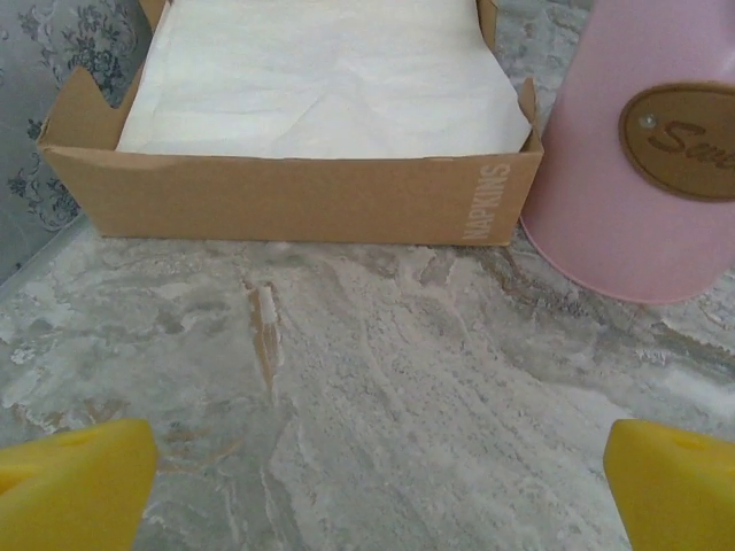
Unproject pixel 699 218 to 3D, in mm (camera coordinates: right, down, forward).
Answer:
(117, -21, 159)

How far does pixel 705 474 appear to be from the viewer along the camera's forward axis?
66 millimetres

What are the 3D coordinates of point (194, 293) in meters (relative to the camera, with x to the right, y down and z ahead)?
(-0.082, 0.008, 0.207)

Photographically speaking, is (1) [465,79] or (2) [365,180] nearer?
(2) [365,180]

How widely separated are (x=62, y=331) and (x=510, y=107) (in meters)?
0.236

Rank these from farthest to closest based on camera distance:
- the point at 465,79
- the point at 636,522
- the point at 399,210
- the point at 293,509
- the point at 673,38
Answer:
the point at 465,79
the point at 399,210
the point at 293,509
the point at 673,38
the point at 636,522

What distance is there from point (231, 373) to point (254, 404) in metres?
0.017

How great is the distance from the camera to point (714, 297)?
0.208m

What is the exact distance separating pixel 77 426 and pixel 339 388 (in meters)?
0.102

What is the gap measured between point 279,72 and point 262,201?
105 millimetres

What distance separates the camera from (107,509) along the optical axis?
0.259 ft

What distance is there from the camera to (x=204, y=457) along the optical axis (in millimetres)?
166

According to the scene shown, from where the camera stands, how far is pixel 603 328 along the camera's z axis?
0.199 meters

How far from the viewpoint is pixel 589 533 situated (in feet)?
0.502

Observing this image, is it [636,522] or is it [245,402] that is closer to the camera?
[636,522]

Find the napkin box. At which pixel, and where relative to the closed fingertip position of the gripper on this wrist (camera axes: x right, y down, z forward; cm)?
(293, 199), offset (-3.6, -6.8, 10.2)

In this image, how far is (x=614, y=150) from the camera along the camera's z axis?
6.27 inches

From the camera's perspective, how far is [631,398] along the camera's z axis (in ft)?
0.592
